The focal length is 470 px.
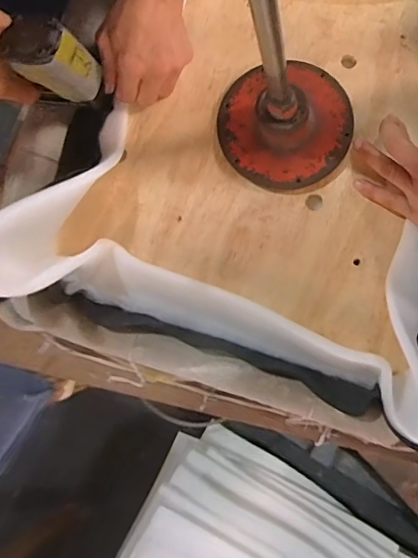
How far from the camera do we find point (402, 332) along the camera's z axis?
1.312ft

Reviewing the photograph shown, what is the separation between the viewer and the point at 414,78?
46.1 cm

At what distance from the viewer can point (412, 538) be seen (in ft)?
4.771

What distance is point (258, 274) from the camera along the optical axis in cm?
50.0

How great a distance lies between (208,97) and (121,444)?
1248 millimetres

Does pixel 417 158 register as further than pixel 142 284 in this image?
No

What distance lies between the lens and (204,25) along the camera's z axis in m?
0.537

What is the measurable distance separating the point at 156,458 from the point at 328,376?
117.3cm

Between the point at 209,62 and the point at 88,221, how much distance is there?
8.61 inches

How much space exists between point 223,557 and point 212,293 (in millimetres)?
773

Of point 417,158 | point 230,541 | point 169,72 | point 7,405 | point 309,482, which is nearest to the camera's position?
point 417,158

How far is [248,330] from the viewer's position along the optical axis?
1.625 feet

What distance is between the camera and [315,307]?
19.16 inches

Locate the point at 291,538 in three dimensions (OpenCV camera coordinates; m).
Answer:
(0.188, 0.501, 1.133)

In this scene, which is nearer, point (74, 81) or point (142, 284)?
point (74, 81)

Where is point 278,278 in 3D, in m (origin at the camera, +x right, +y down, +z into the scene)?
(0.072, -0.005, 0.495)

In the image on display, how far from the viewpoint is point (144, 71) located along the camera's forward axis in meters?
0.461

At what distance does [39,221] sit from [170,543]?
0.800 metres

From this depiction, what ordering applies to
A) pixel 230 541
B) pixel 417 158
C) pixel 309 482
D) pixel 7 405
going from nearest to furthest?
pixel 417 158 → pixel 7 405 → pixel 230 541 → pixel 309 482

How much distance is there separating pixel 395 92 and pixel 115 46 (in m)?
0.298

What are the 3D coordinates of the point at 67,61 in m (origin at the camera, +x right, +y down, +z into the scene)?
(-0.125, -0.194, 0.419)

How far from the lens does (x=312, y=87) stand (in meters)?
0.477

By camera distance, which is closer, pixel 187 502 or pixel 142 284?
pixel 142 284
